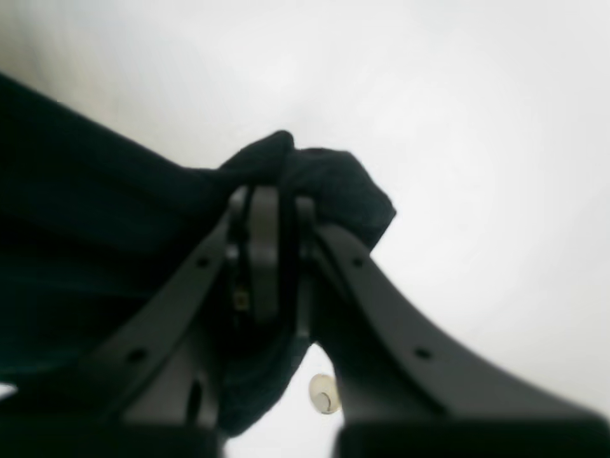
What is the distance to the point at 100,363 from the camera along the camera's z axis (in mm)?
52

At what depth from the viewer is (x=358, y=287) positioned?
76mm

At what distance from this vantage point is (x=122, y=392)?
4.7cm

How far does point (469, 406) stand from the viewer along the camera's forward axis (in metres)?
0.048

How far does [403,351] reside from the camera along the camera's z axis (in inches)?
2.29

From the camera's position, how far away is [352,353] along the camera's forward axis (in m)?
0.076

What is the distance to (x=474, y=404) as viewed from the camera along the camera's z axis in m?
0.048

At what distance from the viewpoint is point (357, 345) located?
0.072m

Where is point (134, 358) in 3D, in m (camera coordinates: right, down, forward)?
(-0.027, 0.021, 0.054)
